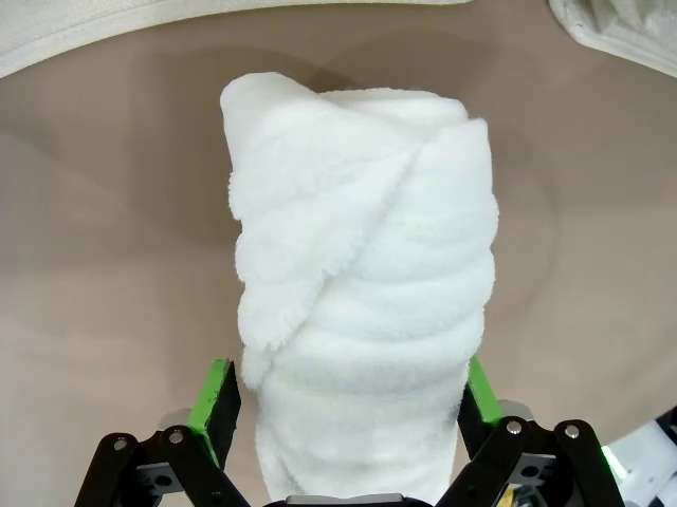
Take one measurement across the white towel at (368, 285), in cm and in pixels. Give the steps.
True span ≈ 7.0 cm
Opposite edges: (241, 295), (494, 276)
Span in pixels = √((494 - 241)² + (295 - 276)²) = 254 px
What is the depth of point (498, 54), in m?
0.14
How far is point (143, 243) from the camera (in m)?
0.14
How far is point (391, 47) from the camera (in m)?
0.13
